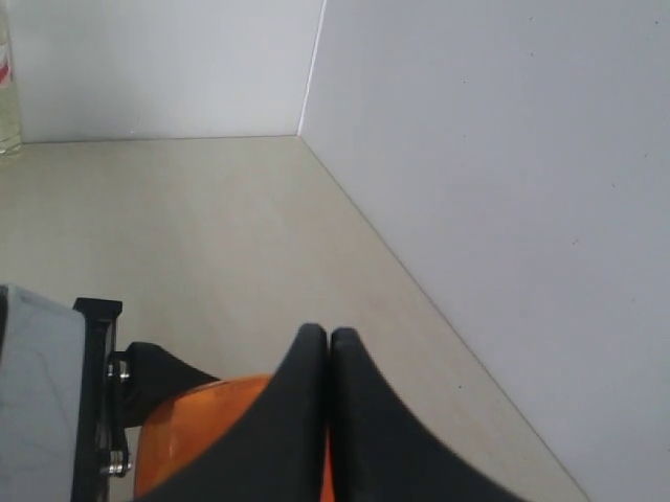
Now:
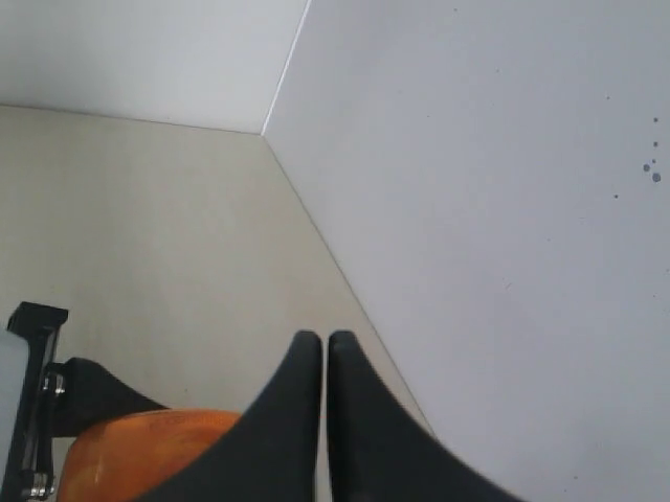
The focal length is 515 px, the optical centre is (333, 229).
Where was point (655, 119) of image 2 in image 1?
out of view
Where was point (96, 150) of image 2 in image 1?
[145, 171]
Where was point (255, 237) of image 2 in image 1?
[305, 233]
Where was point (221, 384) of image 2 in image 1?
hidden
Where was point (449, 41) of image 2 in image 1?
out of view
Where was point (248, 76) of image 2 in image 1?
[277, 79]
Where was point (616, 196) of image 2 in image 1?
out of view
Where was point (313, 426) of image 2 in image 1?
on the gripper
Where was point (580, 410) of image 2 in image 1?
out of view
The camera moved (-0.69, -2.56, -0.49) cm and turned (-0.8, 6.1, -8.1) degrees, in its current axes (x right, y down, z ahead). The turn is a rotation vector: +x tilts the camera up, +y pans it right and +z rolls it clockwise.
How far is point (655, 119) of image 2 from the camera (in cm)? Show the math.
Same point in image 1: out of view, so can't triangulate
Estimated depth ≈ 35.2 cm
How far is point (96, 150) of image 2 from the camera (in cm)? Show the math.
Same point in image 1: (145, 171)
Lens distortion: small
Corrected for the turn = (145, 171) rotated by (0.8, -6.1, 8.1) degrees = (91, 130)
Shift in y = 130 − 150 = -20 px
Pixels from centre = 130 − 229 = -99 px
Depth = (focal length × move down − pixels from centre × move ahead) / shift = (515 × (-2.56) − (-99) × (-0.49)) / (-20) = (-1318.4 − 48.51) / (-20) = -1366.91 / (-20) = 68.3 cm
